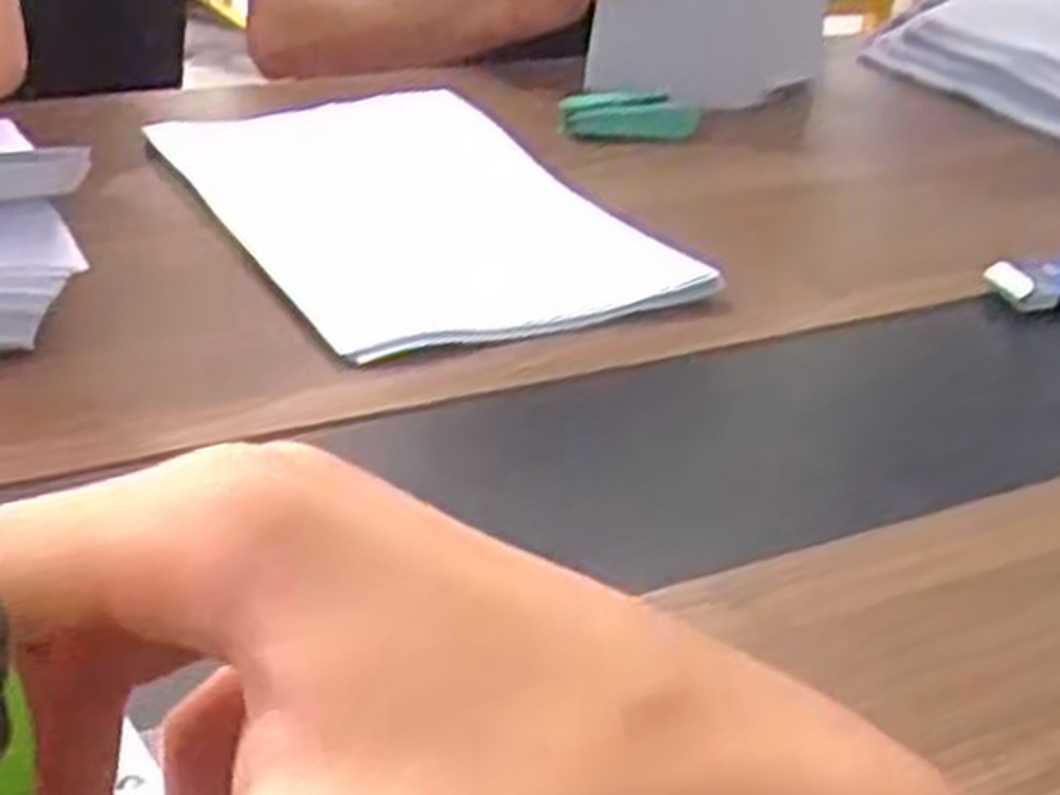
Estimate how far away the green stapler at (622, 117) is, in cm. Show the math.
Endpoints: (560, 115), (701, 117)
Physical size ≈ 10.1 cm
Size in pixels = √((701 - 560)² + (117 - 115)²) = 141 px
Focal length ≈ 1400 px
Distance = focal length × physical size / size in pixels = 1400 × 10.1 / 141 = 100.3 cm
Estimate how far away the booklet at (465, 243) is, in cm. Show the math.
Endpoints: (142, 131), (718, 287)
Physical size ≈ 34.5 cm
Size in pixels = √((718 - 142)² + (287 - 131)²) = 597 px
Distance = focal length × physical size / size in pixels = 1400 × 34.5 / 597 = 80.9 cm
